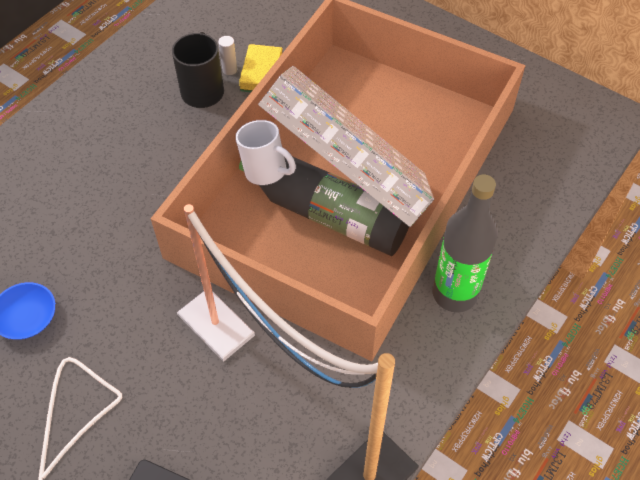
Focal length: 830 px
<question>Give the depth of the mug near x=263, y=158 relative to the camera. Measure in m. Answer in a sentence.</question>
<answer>Measured from the camera, the mug near x=263, y=158 is 1.35 metres away.</answer>
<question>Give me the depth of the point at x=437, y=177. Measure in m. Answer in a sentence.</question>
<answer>The distance between the lens and the point at x=437, y=177 is 1.51 metres.</answer>
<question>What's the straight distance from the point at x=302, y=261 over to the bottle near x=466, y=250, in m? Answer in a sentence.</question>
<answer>The distance separating the point at x=302, y=261 and the bottle near x=466, y=250 is roughly 0.32 metres.</answer>
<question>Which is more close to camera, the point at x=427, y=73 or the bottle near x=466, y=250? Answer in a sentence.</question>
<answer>Comparing the point at x=427, y=73 with the bottle near x=466, y=250, the nearer to the camera is the bottle near x=466, y=250.</answer>
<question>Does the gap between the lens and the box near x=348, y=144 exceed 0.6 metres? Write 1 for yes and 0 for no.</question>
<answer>1</answer>
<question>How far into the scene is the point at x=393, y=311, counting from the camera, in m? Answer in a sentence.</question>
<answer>The distance between the camera and the point at x=393, y=311 comes out to 1.30 metres.</answer>
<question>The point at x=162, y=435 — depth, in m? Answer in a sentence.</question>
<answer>The range from the camera to the point at x=162, y=435 is 1.25 metres.</answer>
